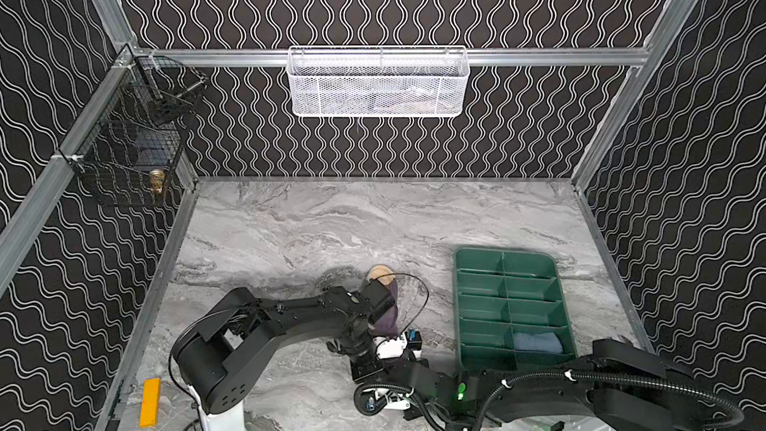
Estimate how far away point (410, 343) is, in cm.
78.5
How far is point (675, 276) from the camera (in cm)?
86.7
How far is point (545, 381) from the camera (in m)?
0.527
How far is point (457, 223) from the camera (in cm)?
113.3
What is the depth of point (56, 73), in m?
0.727
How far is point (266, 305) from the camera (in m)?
0.535
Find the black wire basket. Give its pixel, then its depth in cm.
(130, 154), 94.8 cm
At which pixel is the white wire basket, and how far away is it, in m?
(319, 80), 0.872 m
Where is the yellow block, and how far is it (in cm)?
(149, 409), 82.1 cm
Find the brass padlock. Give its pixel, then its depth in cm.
(157, 177), 83.4 cm
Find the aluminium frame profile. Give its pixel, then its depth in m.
(120, 25), 0.877 m
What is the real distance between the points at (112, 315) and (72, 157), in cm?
37.0
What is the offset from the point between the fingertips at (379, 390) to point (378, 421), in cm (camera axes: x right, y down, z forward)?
-0.3, 4.9, -3.2
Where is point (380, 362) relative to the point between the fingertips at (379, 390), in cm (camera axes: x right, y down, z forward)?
-0.1, -8.1, -6.8
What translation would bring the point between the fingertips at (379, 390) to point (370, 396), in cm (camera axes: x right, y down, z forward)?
-2.1, -3.6, -11.5
